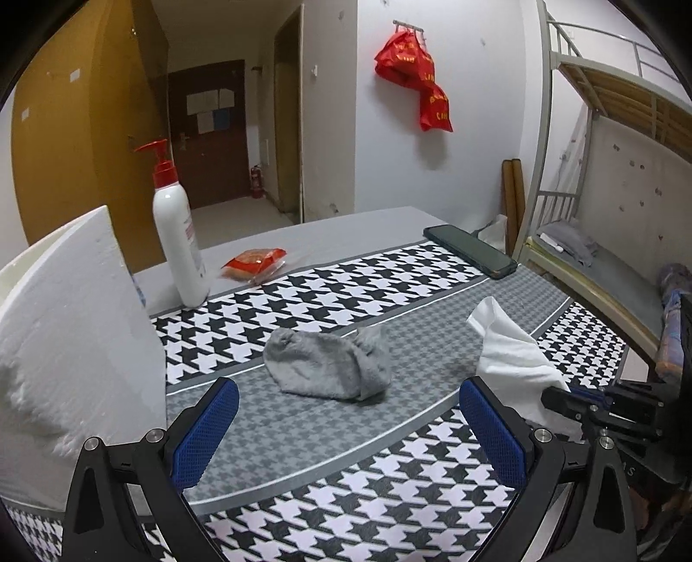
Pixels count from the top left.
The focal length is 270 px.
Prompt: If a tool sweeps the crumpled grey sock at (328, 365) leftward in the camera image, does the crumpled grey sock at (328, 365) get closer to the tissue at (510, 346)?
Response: no

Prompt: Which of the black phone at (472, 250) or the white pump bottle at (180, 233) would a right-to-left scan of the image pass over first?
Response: the black phone

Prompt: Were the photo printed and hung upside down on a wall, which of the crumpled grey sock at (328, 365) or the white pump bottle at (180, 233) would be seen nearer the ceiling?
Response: the crumpled grey sock

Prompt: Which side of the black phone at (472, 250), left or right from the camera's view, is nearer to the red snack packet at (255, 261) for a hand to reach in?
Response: left

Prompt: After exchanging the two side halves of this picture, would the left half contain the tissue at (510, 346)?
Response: yes

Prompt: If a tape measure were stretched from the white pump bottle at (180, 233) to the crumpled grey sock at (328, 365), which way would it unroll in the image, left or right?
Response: right

